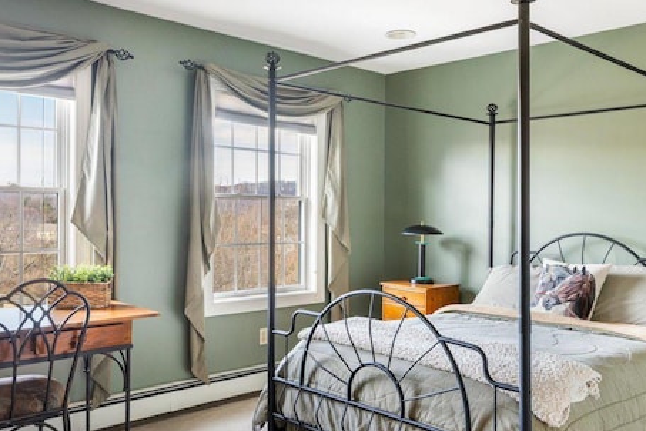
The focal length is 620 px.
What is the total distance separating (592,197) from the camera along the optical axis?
410 cm

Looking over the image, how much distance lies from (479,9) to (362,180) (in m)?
1.90

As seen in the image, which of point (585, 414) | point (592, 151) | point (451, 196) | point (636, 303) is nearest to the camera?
point (585, 414)

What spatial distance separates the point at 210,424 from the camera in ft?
12.4

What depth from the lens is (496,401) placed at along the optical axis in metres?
2.24

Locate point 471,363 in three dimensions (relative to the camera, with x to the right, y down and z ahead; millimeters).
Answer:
(579, 576, 2419)

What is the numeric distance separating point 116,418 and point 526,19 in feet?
10.2

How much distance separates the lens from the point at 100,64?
3578 millimetres

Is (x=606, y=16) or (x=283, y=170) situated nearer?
(x=606, y=16)

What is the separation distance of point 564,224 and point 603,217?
0.90ft

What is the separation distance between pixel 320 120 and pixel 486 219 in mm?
1505

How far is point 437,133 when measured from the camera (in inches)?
198

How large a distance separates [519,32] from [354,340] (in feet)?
5.00

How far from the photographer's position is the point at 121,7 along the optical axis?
3.71 metres

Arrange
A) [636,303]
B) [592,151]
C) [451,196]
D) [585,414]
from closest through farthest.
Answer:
[585,414] < [636,303] < [592,151] < [451,196]

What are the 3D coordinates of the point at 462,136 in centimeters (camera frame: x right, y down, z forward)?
(109, -62, 485)

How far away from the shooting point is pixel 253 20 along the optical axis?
4.00 metres

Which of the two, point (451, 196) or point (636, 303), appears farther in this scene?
point (451, 196)

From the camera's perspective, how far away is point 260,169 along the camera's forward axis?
15.0 ft

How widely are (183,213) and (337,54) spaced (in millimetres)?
1806

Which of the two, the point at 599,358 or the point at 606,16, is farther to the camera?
the point at 606,16

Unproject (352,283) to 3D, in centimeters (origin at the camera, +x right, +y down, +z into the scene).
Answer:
(25, 56, 514)

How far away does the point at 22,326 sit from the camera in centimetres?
259
